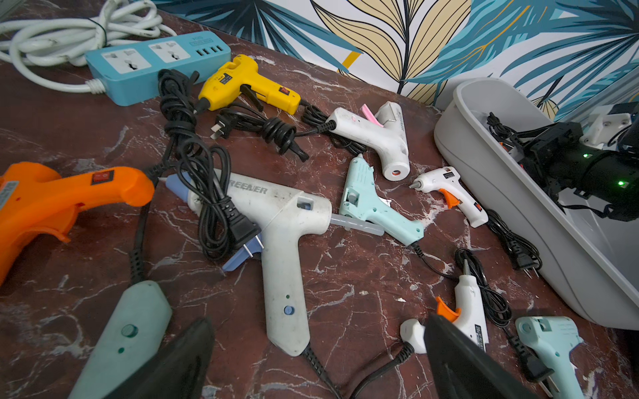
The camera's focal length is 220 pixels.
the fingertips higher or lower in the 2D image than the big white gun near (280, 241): lower
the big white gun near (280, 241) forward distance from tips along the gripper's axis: 0.112 metres
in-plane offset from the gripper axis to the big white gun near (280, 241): left by 0.037 metres, down by 0.043 metres
